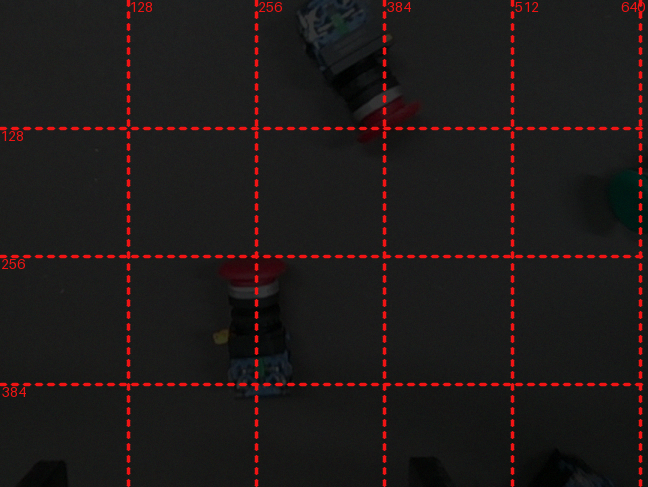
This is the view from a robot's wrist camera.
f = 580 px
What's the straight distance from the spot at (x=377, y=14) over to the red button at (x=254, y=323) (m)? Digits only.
0.184
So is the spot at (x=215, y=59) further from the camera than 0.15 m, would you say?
Yes
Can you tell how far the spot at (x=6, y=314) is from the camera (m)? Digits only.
0.333
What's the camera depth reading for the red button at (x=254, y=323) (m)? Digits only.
0.319
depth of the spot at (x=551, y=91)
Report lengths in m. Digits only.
0.345
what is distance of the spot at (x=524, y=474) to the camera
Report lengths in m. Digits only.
0.375
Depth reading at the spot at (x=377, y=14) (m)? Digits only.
0.331
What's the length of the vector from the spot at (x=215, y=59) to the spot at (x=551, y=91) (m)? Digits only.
0.191
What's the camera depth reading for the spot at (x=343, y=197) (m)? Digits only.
0.342
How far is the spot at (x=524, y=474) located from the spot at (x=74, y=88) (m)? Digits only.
0.361
